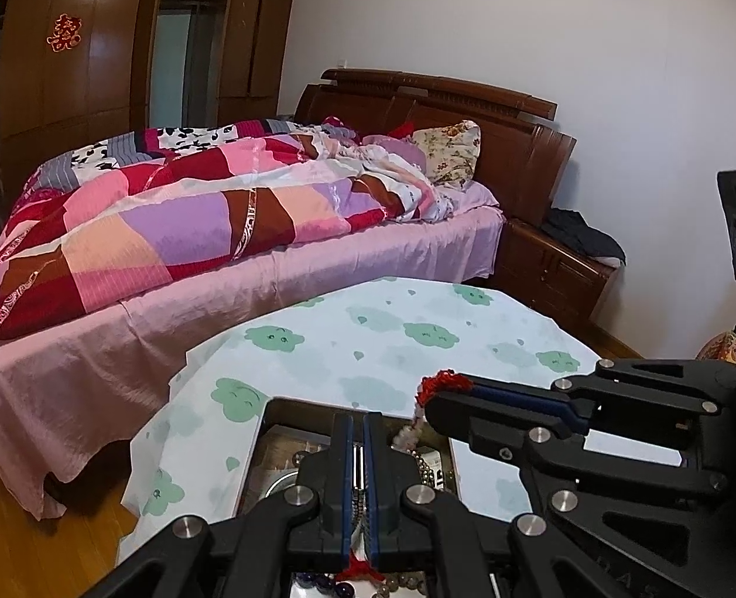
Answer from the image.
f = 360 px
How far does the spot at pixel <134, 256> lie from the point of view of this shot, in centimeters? 64.0 centimeters
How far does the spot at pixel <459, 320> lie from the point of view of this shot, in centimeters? 48.2 centimeters
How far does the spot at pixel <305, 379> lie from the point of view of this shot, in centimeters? 35.0 centimeters
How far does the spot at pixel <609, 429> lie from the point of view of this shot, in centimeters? 10.9 centimeters
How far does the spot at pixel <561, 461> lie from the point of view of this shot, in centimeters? 8.2 centimeters
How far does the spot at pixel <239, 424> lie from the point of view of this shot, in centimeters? 28.3 centimeters
